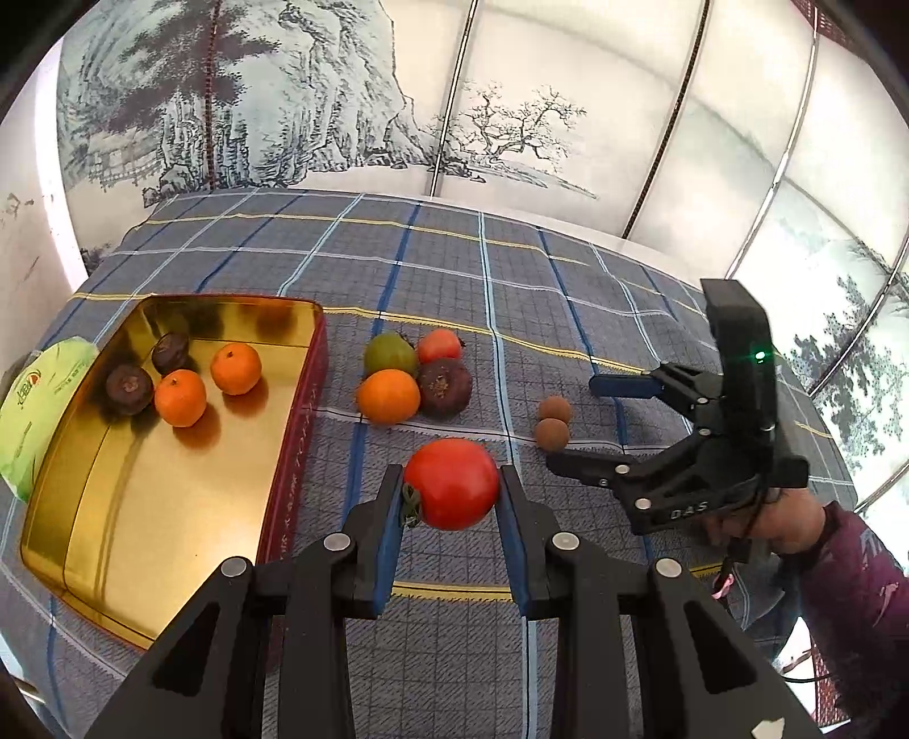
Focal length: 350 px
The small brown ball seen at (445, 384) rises 30 mm from the table.
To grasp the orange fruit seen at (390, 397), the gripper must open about 40 mm.
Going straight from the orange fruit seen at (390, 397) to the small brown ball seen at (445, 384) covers 41 mm.
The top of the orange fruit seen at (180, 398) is 35 mm above the table.
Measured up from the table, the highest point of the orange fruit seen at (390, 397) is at 34 mm.
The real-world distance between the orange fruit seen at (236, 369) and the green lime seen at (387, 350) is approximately 109 mm.
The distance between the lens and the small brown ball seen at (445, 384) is 237 mm.
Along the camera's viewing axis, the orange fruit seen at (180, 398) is 178 mm out.
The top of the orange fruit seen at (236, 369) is 32 mm above the table.
